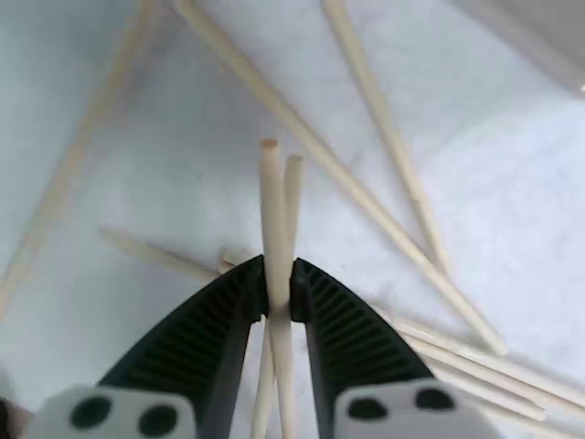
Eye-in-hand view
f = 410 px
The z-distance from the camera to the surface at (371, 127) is 5.8 in.
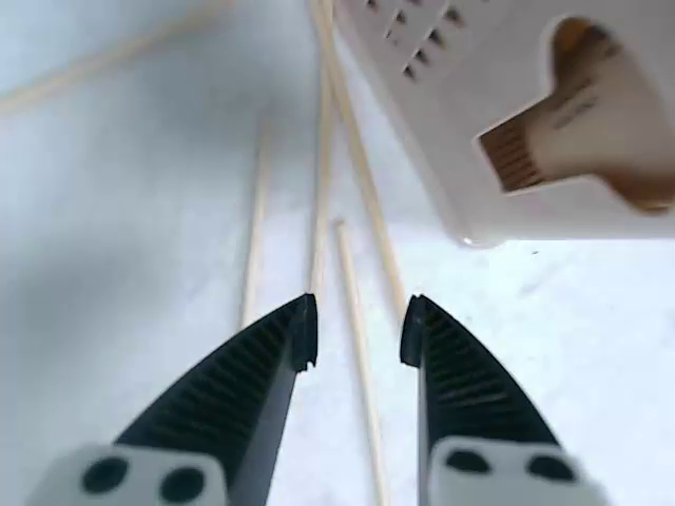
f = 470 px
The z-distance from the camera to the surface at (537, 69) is 4.8 in.
